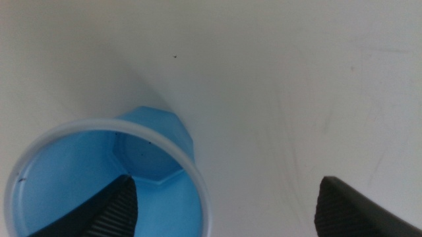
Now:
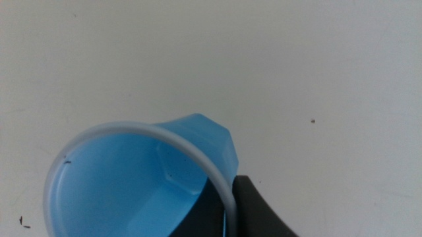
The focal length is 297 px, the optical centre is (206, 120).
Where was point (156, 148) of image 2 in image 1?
moved
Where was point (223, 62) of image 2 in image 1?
out of view
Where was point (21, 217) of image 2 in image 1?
out of view
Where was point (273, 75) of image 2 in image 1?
out of view
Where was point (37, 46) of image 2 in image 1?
out of view
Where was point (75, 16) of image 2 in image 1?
out of view
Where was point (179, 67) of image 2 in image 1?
out of view
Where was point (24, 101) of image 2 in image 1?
out of view
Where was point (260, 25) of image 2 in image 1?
out of view
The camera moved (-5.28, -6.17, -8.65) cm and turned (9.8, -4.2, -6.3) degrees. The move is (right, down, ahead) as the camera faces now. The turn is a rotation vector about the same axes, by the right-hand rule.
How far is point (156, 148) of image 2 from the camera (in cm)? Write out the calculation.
Match in image 1: it moved, so can't triangulate
Depth by eye ≈ 16.9 cm
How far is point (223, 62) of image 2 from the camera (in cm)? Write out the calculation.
Match in image 1: out of view, so can't triangulate
Depth by eye ≈ 24.8 cm
